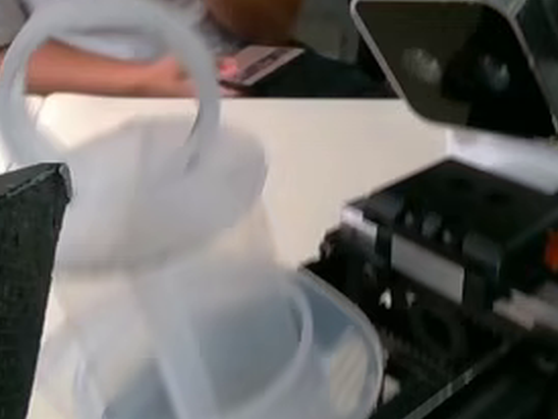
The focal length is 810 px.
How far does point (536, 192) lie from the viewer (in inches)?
6.78

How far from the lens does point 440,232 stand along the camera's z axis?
0.539 feet

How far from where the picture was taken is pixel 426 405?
14.8 cm

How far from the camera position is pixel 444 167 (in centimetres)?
18.6

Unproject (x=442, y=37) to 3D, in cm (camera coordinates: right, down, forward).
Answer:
(3.3, -3.5, 15.9)

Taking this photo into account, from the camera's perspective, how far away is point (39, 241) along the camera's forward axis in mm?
93

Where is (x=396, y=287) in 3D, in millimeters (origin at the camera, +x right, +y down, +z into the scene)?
(26, 17, 179)

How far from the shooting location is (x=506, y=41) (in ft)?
0.49

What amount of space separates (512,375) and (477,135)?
56mm

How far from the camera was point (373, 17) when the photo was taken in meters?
0.17

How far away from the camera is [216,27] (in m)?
0.97

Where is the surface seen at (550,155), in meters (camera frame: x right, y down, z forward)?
(0.060, -0.012, 0.177)

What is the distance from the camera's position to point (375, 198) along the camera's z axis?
0.18m

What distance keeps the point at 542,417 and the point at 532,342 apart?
0.01 m
